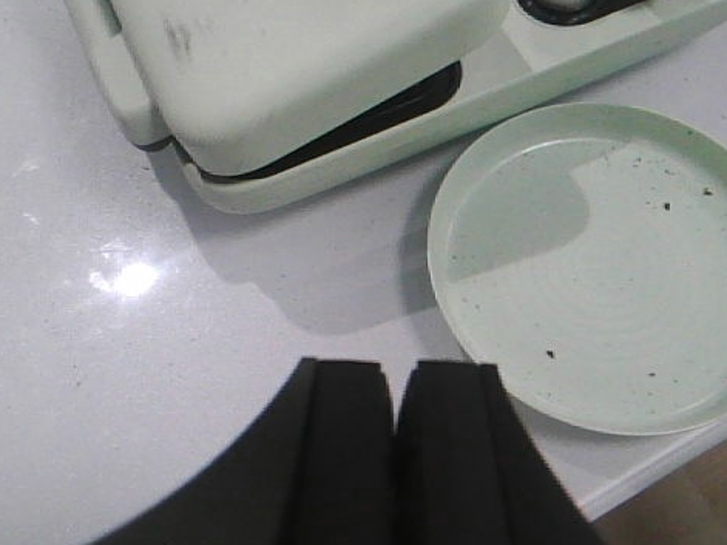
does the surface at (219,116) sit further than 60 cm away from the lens No
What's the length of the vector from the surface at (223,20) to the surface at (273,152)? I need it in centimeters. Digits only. 6.1
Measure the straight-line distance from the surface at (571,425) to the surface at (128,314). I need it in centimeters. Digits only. 22.5
